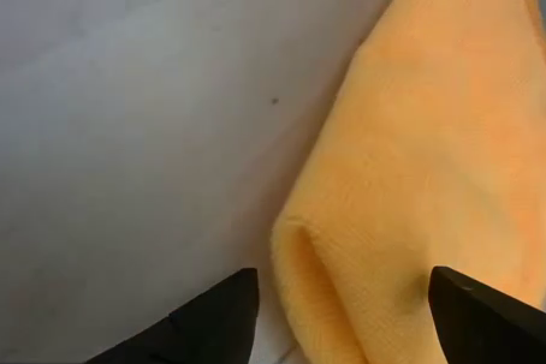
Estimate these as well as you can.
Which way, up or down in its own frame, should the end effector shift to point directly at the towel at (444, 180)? Up.
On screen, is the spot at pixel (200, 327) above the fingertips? No.
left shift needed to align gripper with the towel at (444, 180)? No.
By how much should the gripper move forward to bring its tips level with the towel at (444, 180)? 0.039 m.
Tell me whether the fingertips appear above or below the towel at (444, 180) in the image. Below.
